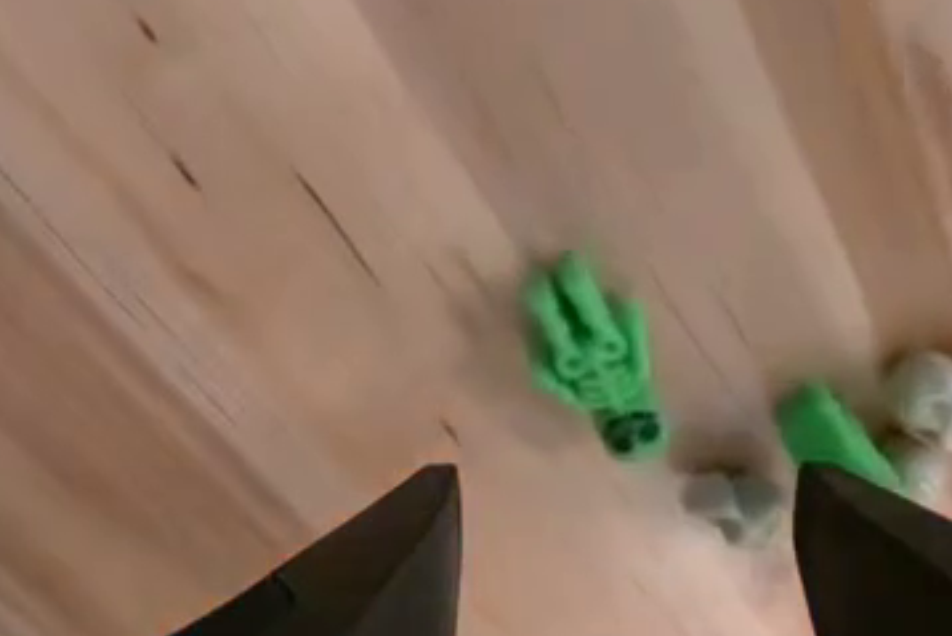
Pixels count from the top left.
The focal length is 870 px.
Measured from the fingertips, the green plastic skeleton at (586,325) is 3.3 centimeters away.
